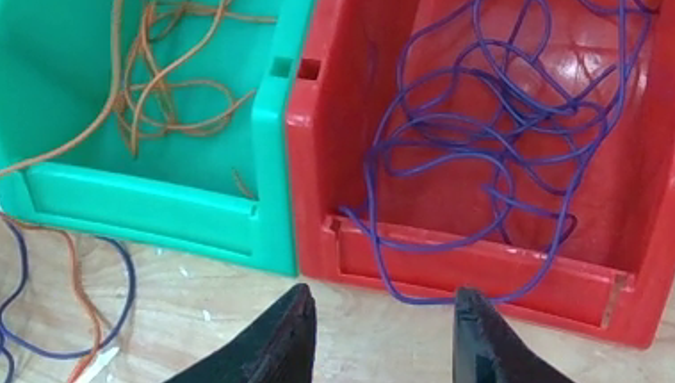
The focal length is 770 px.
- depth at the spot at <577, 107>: 28.2 centimeters
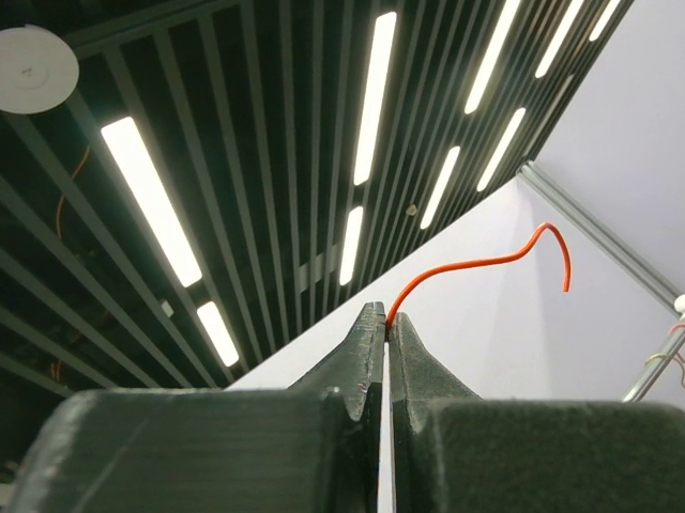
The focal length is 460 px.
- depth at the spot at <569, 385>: 76.9 centimeters
